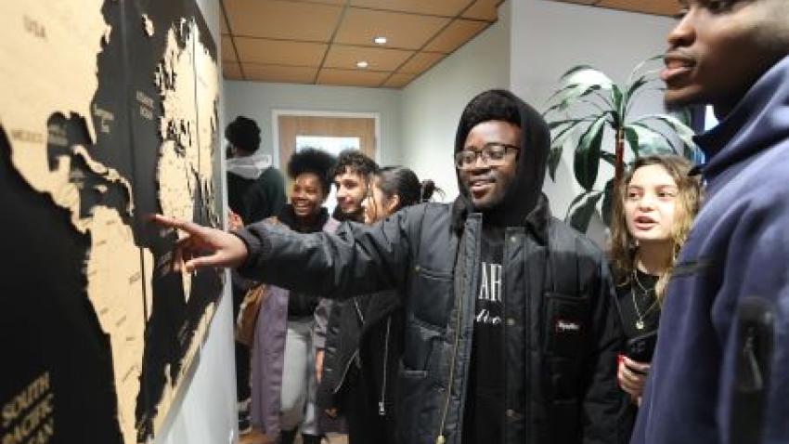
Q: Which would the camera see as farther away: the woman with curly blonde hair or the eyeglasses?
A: The woman with curly blonde hair.
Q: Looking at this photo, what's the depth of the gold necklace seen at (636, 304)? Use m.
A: 1.49 m.
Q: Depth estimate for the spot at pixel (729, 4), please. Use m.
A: 0.71 m.
